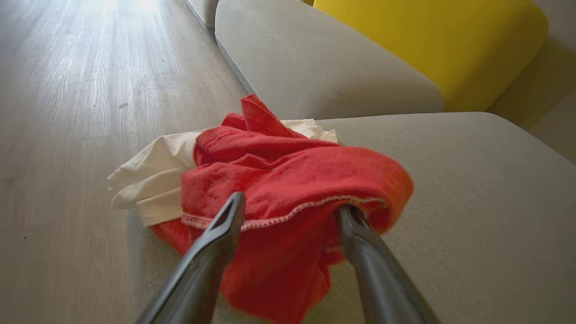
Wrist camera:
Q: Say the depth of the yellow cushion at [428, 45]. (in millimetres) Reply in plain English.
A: The depth of the yellow cushion at [428, 45] is 843 millimetres.
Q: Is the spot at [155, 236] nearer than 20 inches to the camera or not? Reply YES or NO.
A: YES
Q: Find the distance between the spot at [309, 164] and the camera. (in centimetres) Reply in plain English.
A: The spot at [309, 164] appears at a camera distance of 12.6 centimetres.
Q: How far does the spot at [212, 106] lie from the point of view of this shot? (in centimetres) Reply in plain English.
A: Seen from the camera, the spot at [212, 106] lies at a depth of 95.3 centimetres.
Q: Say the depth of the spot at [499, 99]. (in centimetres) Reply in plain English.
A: The spot at [499, 99] has a depth from the camera of 84.2 centimetres.
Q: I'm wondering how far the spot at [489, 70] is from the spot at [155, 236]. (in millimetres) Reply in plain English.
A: The spot at [489, 70] lies at a distance from the spot at [155, 236] of about 1043 millimetres.
